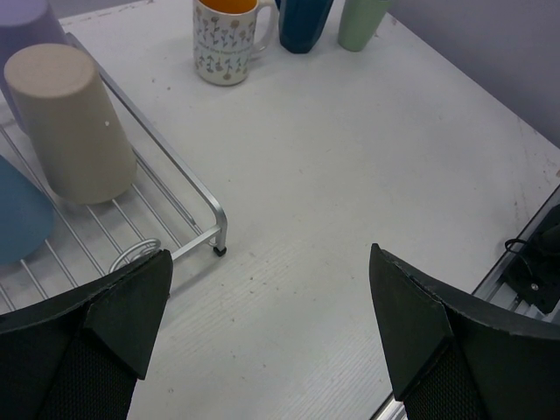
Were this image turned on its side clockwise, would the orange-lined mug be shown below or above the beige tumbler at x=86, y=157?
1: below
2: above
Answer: 1
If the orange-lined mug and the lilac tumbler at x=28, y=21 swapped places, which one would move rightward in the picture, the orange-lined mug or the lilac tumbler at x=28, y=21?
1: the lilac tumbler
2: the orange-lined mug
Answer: 1
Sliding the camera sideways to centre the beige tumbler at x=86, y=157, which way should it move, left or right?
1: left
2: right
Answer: 1
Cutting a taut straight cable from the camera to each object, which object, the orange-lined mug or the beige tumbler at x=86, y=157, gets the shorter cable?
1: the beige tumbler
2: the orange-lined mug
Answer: 1
